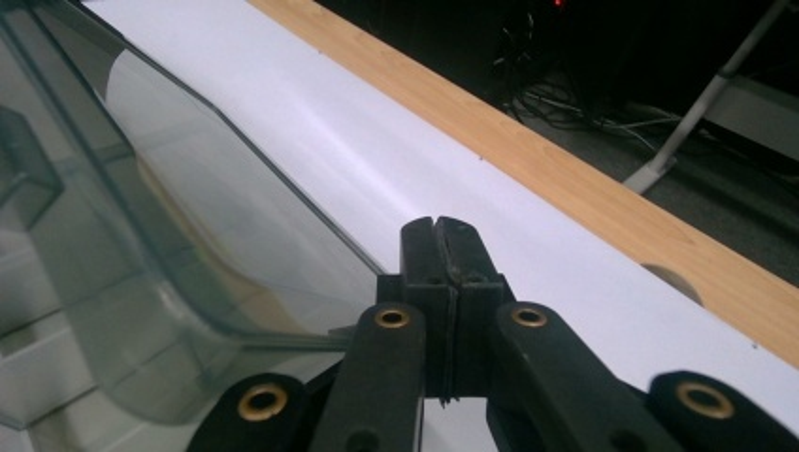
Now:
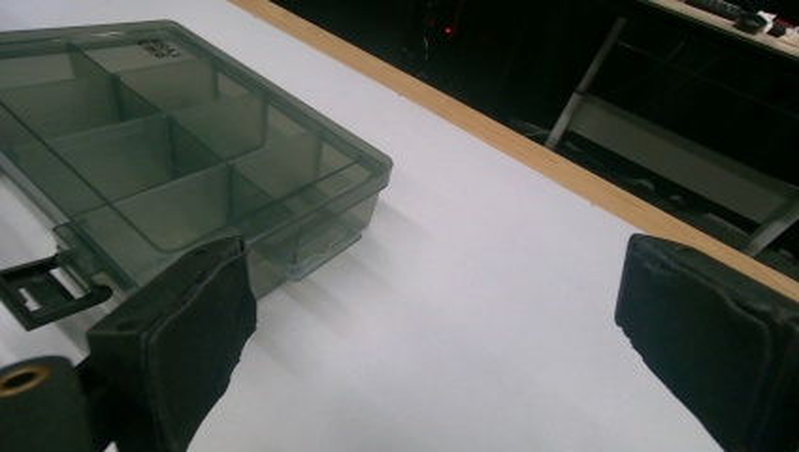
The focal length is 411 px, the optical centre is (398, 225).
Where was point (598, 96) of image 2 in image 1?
[750, 77]
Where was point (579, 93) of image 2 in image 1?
[724, 75]
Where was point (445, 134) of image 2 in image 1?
[537, 223]
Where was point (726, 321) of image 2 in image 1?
on the gripper
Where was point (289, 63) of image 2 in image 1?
[350, 119]
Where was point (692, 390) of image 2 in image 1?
on the gripper
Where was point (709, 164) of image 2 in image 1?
out of view
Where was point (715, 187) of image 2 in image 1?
out of view
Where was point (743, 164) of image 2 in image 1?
out of view
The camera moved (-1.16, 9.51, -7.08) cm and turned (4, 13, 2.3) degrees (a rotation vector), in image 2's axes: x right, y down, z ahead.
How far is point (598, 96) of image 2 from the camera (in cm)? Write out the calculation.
Match in image 1: (750, 77)
Lens distortion: small
Corrected for the turn = (750, 77) rotated by (-4, -13, -2.3) degrees = (603, 117)
Parallax in y = 117 − 96 = 21 px
Pixels from centre = 117 − 225 = -108 px
Depth = (focal length × move down − pixels from centre × move ahead) ÷ parallax = (411 × 9.51 − (-108) × (-7.08)) ÷ 21 = (3908.61 − 764.64) ÷ 21 = 3143.97 ÷ 21 = 149.7 cm
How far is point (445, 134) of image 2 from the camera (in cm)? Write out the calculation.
Match in image 1: (537, 223)
Lens distortion: small
Corrected for the turn = (537, 223) rotated by (-4, -13, -2.3) degrees = (439, 248)
Parallax in y = 248 − 134 = 114 px
Pixels from centre = 248 − 225 = 23 px
Depth = (focal length × move down − pixels from centre × move ahead) ÷ parallax = (411 × 9.51 − 23 × (-7.08)) ÷ 114 = (3908.61 − (-162.84)) ÷ 114 = 4071.45 ÷ 114 = 35.7 cm
